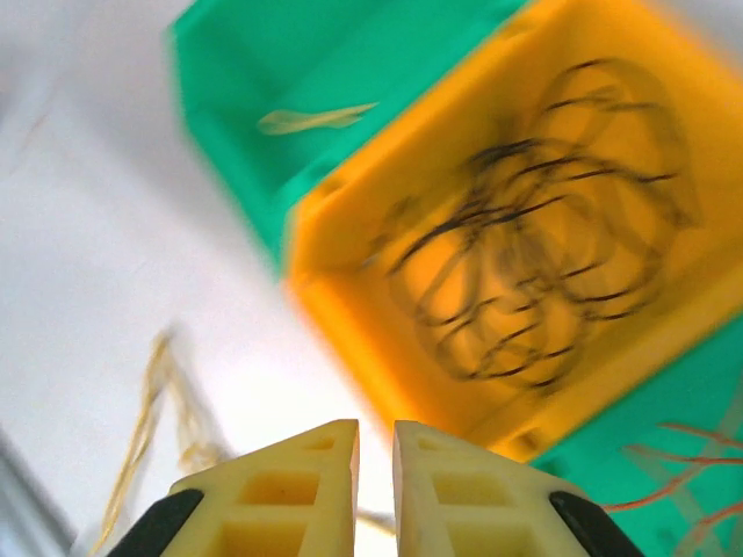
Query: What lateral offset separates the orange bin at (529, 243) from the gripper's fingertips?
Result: Roughly 0.076 m right.
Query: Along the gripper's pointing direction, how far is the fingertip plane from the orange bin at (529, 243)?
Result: About 0.138 m along the axis.
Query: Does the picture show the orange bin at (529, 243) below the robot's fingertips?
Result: No.
